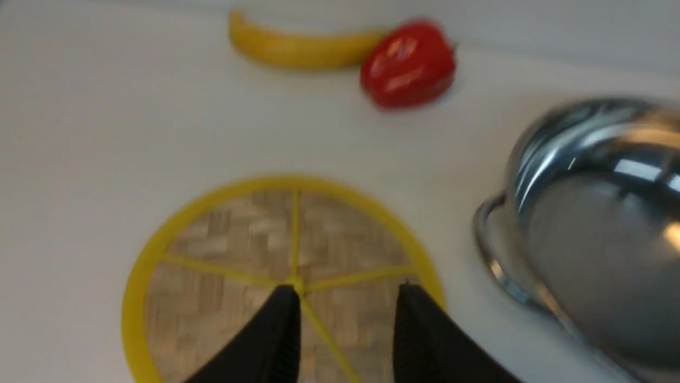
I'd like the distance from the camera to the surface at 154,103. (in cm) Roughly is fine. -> 43
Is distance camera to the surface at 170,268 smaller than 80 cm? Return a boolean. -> true
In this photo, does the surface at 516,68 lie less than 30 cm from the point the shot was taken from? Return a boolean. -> false
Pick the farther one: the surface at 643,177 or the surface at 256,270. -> surface at 643,177
